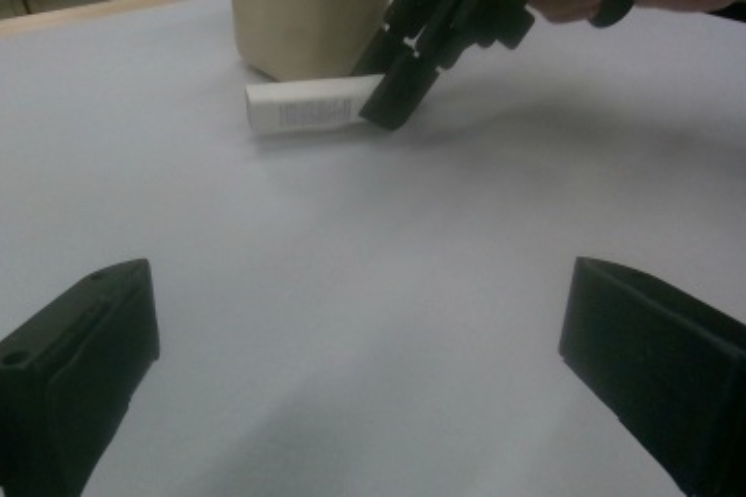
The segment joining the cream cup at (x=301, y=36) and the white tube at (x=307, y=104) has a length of 52 mm.
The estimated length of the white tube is 61 mm.
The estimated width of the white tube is 26 mm.
